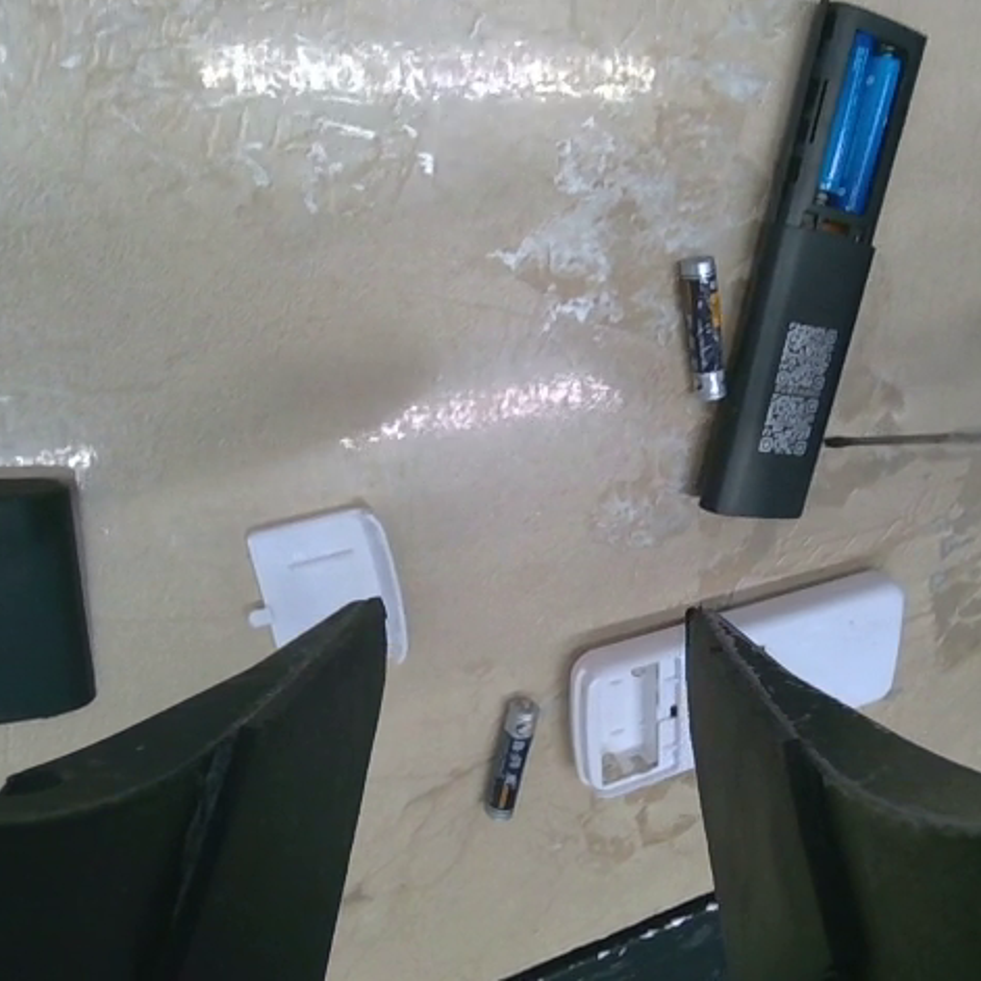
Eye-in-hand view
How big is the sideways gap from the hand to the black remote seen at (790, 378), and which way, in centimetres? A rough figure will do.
7 cm right, more or less.
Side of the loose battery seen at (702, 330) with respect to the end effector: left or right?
Right!
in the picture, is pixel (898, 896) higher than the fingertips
No.
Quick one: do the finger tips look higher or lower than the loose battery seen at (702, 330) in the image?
In the image, the finger tips appear lower than the loose battery seen at (702, 330).
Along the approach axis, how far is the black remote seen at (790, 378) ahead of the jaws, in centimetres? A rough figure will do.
Close to 11 cm.
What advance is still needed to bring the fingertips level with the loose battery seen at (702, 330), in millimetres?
Approx. 112 mm.
